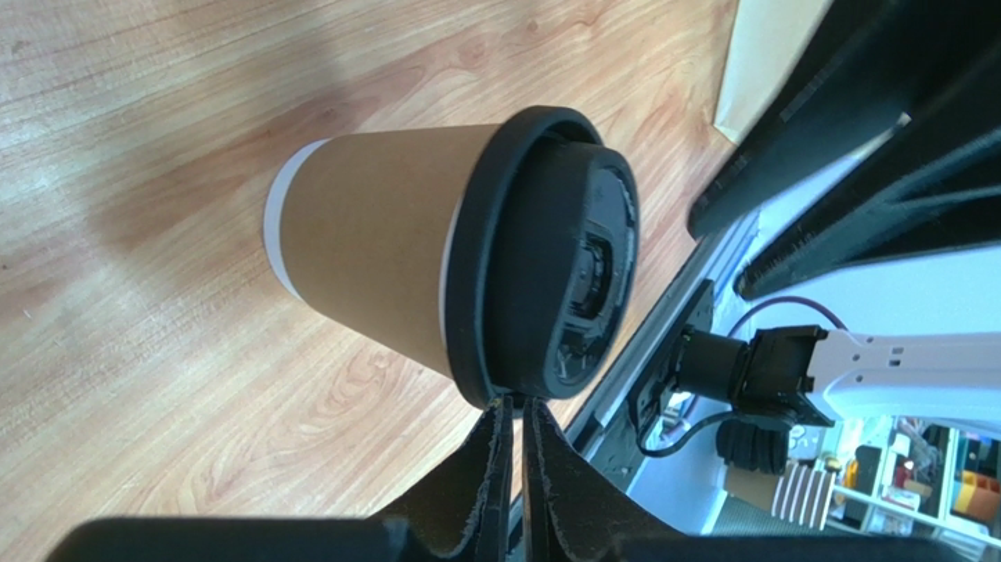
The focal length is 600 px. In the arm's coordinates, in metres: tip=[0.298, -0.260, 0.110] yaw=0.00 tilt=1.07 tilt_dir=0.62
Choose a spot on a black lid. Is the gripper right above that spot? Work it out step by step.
Black lid: at (547, 238)
Spot straight below the gripper: (263, 329)
Gap right in the picture ~ 0.009 m
Gap up in the picture ~ 0.042 m
Picture right, in the arm's axes = (cos(yaw), sin(yaw)) = (cos(0.00), sin(0.00)) = (1.000, 0.000)
Picture up, in the arm's axes = (-sin(yaw), cos(yaw)) = (0.000, 1.000)
Move = gap right * picture right + gap up * picture up = 0.009 * (1.000, 0.000) + 0.042 * (0.000, 1.000) = (0.009, 0.042) m
Goal = tip + move = (0.298, -0.260) + (0.009, 0.042) = (0.307, -0.218) m
Length of the move = sqrt(0.009**2 + 0.042**2) = 0.043 m
Lined up (within 0.02 m)? 0.043 >= 0.02, so no
